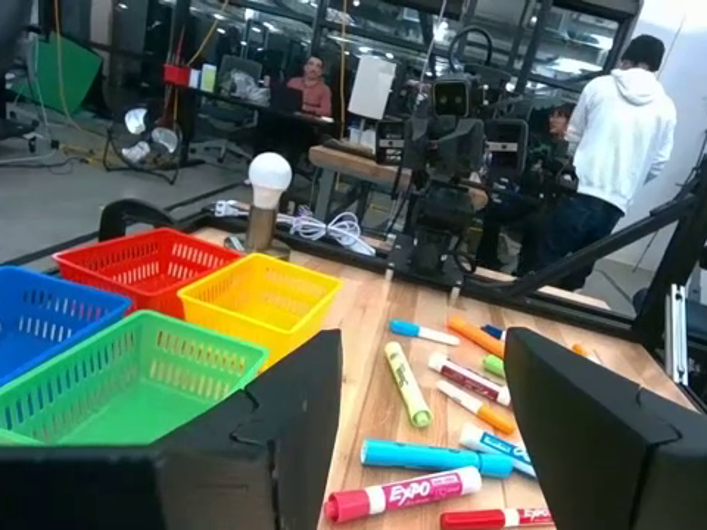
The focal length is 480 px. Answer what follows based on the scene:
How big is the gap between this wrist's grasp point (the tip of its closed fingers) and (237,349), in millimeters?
290

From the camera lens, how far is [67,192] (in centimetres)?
351.6

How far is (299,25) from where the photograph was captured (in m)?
4.22

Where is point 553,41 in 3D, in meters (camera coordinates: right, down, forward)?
(1.758, -1.961, 4.076)

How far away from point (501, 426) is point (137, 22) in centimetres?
504.9

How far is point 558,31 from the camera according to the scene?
4.06 metres

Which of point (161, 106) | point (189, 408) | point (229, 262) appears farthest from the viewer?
point (161, 106)

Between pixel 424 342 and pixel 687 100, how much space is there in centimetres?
419.2

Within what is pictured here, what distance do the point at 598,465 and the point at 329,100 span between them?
4302 millimetres

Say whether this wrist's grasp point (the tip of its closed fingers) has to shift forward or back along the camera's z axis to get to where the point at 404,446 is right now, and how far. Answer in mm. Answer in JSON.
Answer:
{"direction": "forward", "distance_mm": 253}

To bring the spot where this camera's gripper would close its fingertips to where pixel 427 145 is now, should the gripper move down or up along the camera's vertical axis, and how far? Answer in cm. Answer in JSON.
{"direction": "up", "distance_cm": 16.8}

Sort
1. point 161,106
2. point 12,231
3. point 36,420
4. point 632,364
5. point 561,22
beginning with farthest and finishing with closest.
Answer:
point 161,106 > point 561,22 > point 12,231 > point 632,364 > point 36,420

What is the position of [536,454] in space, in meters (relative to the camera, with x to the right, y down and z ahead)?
(0.035, 0.036, 0.087)

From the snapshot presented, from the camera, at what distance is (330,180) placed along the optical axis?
2.22 m

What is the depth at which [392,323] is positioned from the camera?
0.58 metres

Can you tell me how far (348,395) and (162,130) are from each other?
177.96 inches

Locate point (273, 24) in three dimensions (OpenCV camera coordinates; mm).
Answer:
(-691, -2103, 4219)

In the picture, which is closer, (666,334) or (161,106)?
(666,334)

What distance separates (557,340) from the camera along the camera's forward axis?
26.01 inches

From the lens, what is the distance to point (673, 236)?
0.67 metres

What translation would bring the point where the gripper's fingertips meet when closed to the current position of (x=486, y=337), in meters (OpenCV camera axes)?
(0.150, 0.071, 0.477)

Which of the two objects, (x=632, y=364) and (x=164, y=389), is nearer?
(x=164, y=389)

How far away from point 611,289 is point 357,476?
147.36 inches

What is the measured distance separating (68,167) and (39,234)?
161.4 centimetres

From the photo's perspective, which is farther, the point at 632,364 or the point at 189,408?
the point at 632,364

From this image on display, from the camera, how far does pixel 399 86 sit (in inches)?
84.01

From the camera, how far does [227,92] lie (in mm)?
4271
